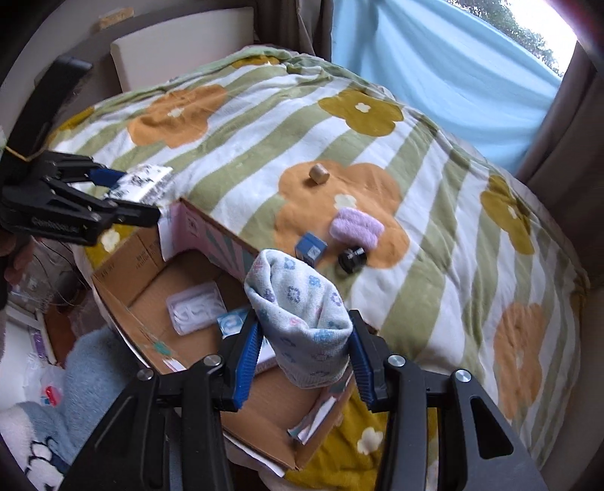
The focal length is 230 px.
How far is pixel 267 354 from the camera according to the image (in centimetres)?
24.5

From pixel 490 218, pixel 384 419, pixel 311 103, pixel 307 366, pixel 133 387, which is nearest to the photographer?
pixel 133 387

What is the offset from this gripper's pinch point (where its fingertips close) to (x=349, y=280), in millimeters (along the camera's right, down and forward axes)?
(71, -4, 222)

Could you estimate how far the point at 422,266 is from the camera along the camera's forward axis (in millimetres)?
353

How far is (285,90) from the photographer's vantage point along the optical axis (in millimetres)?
565

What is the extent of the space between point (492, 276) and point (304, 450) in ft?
1.51

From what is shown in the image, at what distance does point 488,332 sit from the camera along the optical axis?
321 mm

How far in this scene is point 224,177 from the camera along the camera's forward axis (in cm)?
41.4

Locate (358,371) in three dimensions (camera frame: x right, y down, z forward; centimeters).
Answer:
(2.3, 4.5, 8.4)

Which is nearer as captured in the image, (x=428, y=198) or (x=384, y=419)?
(x=384, y=419)

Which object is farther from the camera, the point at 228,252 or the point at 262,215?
the point at 262,215

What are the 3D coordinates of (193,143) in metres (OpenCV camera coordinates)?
(-0.270, -0.287, 0.482)

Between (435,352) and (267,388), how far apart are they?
23.6 centimetres

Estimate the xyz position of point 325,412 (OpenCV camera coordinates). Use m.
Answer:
(0.023, 0.145, 0.185)

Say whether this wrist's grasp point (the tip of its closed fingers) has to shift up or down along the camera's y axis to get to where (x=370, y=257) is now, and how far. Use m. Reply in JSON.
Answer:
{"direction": "up", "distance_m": 0.039}

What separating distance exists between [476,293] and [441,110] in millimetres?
887

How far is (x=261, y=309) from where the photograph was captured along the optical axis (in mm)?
108

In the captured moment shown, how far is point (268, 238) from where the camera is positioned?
1.234ft

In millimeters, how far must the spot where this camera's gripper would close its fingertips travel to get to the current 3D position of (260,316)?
31

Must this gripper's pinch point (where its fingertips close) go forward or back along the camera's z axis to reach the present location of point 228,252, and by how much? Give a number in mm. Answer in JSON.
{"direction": "forward", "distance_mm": 165}

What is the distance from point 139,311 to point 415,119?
0.87 m

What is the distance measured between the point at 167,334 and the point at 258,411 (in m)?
0.16

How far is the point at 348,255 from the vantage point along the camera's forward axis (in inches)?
13.53

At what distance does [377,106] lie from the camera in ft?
1.93

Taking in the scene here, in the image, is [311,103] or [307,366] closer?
[307,366]

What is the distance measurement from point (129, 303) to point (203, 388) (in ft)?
1.02

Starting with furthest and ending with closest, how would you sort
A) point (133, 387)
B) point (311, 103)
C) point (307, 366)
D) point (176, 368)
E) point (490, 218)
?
point (311, 103) → point (490, 218) → point (176, 368) → point (307, 366) → point (133, 387)
